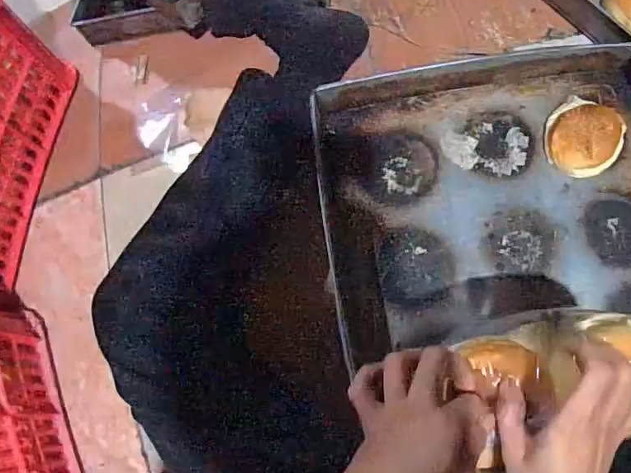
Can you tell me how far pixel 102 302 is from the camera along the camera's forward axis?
44.0 centimetres

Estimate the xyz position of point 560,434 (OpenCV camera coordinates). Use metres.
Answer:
(0.139, 0.119, 0.261)

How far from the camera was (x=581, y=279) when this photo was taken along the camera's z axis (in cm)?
49.8

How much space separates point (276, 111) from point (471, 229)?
0.247 m

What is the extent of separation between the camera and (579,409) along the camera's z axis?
260mm

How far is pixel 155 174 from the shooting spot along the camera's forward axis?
0.646 m

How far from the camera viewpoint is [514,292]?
0.514m

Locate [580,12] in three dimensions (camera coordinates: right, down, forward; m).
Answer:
(0.330, -0.294, 0.554)

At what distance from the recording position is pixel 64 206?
66.8 centimetres

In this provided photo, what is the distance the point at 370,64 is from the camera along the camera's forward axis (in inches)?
24.28

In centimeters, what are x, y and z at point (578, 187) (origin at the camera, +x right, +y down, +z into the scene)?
(29.4, -5.6, 52.6)

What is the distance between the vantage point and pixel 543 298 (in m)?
0.508

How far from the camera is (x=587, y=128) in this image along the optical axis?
19.62 inches
